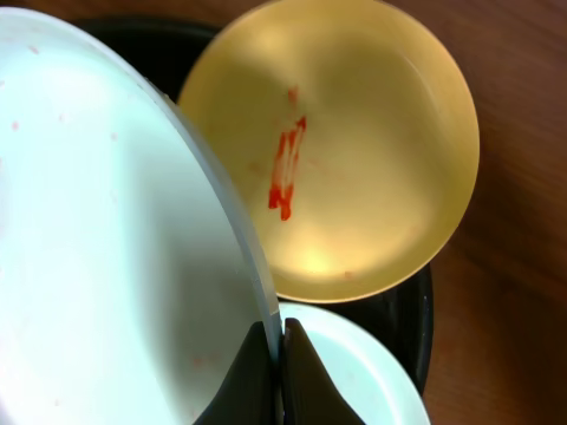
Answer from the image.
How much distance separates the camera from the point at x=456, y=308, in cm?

Approximately 29 cm.

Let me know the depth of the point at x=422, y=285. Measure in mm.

It's about 264 mm away.

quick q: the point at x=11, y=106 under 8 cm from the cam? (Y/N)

N

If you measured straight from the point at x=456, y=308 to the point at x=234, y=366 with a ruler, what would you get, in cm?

roughly 26 cm

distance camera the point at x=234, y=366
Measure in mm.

It's 71 mm away.

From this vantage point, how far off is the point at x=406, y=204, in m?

About 0.25 m from the camera.

